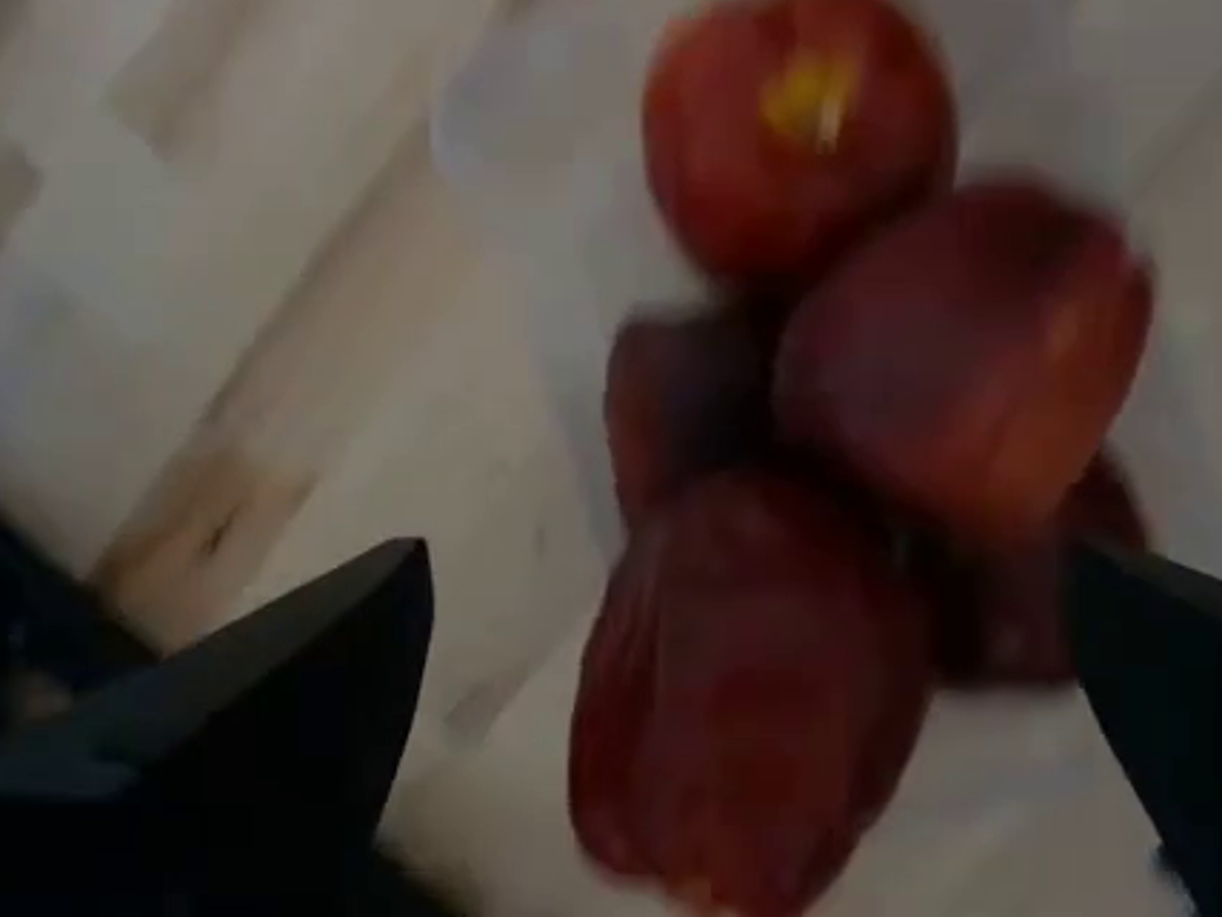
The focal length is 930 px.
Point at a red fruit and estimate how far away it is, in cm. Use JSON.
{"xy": [800, 112], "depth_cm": 20.1}
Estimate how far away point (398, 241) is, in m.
0.298
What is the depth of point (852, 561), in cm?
18.8
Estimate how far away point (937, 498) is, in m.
0.183
